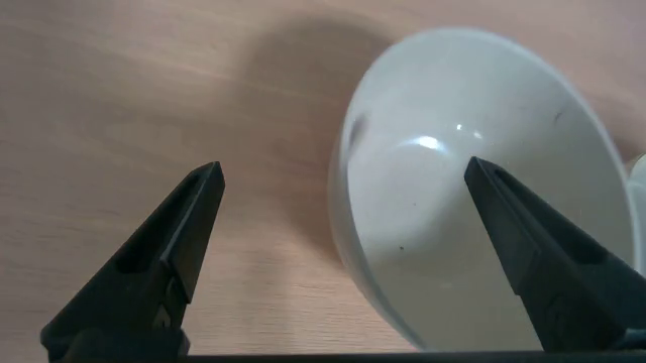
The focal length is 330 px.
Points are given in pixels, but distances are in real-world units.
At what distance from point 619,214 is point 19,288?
0.829ft

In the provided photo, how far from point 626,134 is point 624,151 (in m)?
0.015

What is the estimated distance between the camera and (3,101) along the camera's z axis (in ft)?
0.443

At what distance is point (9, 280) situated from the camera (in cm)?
12.4

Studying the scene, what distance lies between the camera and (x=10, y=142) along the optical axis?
0.435ft

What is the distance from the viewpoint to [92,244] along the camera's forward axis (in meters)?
0.134

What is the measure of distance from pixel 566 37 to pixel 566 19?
0.016 m

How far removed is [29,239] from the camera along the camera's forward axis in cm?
12.8

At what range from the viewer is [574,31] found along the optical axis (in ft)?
0.786

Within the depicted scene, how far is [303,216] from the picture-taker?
16.5 centimetres

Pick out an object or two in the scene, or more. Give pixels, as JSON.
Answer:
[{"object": "bowl", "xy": [434, 232]}]

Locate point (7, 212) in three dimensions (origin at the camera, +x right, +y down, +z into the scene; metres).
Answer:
(-0.124, 0.011, 0.128)

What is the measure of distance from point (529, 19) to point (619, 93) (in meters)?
0.091

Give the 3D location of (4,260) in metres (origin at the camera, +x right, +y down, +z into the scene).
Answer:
(-0.122, 0.029, 0.125)

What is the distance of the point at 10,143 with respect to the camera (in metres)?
0.133
